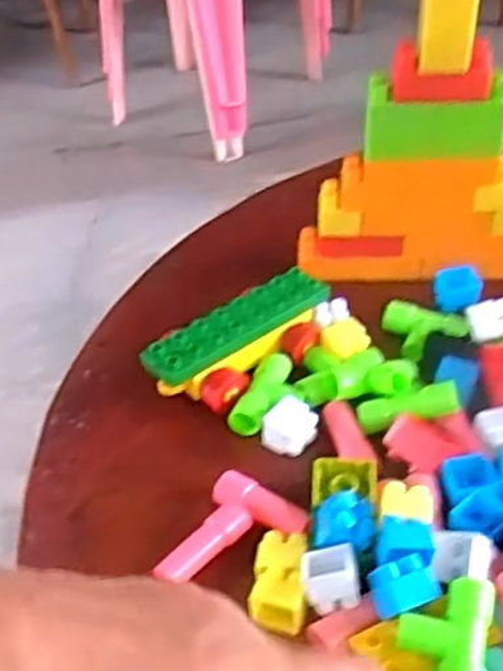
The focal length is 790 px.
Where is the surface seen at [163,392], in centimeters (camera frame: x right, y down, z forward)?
(-5.3, 3.6, 48.1)

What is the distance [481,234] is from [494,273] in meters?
0.033

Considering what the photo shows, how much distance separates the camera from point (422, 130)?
513 mm

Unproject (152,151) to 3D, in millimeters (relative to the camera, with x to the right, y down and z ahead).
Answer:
(-217, -401, 1833)

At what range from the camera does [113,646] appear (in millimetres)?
188

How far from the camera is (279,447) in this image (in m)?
0.454

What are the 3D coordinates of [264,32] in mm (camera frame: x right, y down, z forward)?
(38, -834, 2331)

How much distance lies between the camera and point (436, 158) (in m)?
0.523

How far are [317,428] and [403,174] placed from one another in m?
0.185

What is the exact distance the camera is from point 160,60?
2130 mm

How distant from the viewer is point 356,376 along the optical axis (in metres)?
0.473

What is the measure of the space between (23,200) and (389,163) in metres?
1.391

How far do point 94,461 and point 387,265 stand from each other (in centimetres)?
24.9

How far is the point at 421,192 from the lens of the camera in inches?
21.16

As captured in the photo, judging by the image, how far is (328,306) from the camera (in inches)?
20.59

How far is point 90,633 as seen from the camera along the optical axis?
0.625ft

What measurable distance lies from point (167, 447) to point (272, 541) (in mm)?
110

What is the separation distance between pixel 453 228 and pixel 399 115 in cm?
8.8
